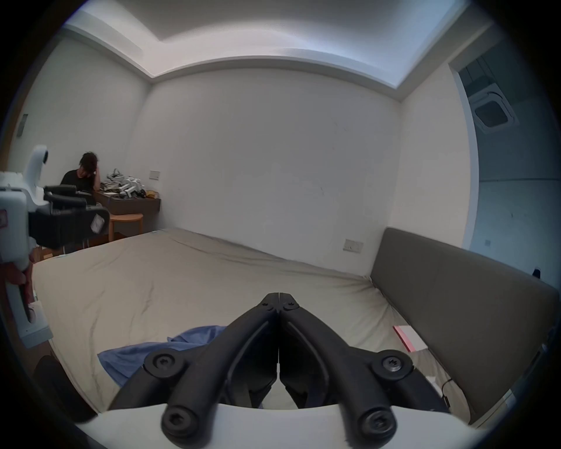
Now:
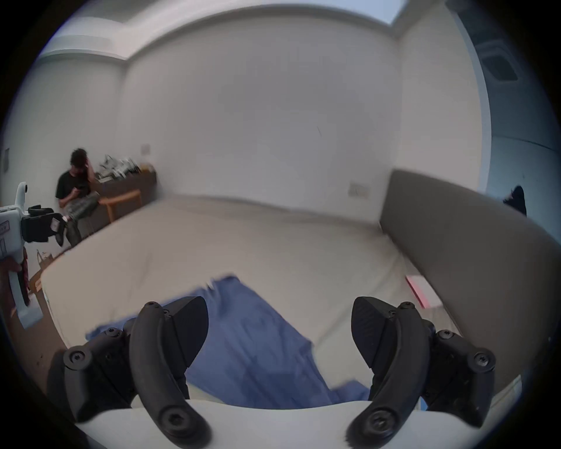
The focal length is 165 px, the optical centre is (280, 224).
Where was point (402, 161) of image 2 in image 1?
[395, 220]
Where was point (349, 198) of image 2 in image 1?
[344, 253]
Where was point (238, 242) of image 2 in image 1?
[240, 288]
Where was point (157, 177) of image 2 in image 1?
[161, 206]
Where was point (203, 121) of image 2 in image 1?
[215, 162]
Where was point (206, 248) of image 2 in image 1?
[208, 290]
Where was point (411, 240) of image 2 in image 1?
[399, 293]
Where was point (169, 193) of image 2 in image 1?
[171, 225]
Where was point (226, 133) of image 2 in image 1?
[235, 179]
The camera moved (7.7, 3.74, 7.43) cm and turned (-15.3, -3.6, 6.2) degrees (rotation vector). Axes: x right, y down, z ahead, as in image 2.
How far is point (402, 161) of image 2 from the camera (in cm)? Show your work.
Same point in image 1: (395, 220)
Lens distortion: too large to triangulate
Depth by eye: about 101.3 cm
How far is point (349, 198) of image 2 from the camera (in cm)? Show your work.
Same point in image 1: (344, 253)
Lens distortion: small
Corrected for the turn = (344, 253) rotated by (15.3, 3.6, -6.2) degrees = (356, 201)
Parallax in x = 356 - 349 = 7 px, too small to triangulate
Depth by eye: about 129.4 cm
